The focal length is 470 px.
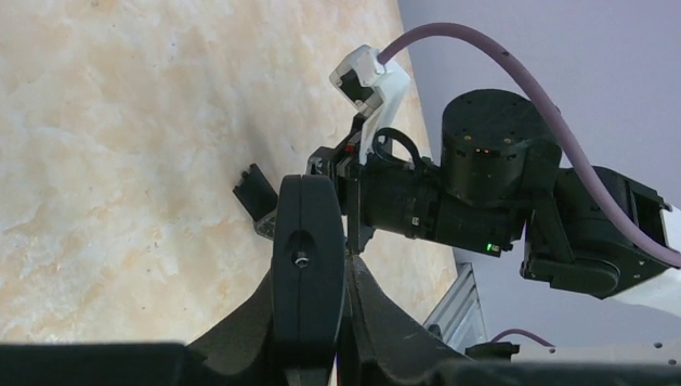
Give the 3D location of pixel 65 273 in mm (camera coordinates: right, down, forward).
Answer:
(-169, 50, 277)

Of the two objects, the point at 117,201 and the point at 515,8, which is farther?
the point at 515,8

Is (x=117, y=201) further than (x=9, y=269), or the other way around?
(x=117, y=201)

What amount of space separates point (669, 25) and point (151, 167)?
2.269 ft

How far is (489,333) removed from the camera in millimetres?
915

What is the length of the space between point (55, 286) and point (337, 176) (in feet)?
0.64

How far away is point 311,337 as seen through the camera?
84 mm

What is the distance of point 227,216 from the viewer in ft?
1.31

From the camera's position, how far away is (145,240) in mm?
327

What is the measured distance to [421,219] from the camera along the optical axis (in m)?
0.34

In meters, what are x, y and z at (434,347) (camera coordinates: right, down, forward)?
(0.017, 0.029, 0.087)

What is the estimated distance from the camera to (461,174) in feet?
0.97

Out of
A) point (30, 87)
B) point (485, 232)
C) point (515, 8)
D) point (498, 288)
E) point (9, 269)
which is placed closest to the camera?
point (9, 269)

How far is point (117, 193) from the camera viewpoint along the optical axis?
31.4 centimetres

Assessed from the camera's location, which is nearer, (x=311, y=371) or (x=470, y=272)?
(x=311, y=371)

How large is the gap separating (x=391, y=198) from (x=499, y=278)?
24.13 inches

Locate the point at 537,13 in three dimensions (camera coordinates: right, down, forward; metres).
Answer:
(0.297, -0.270, 0.723)

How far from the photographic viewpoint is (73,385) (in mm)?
31

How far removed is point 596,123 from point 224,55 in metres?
0.58

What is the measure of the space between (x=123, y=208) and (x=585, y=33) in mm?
680

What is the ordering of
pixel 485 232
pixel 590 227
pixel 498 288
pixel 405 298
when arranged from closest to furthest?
pixel 590 227 < pixel 485 232 < pixel 405 298 < pixel 498 288

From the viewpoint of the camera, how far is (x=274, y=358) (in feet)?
0.29
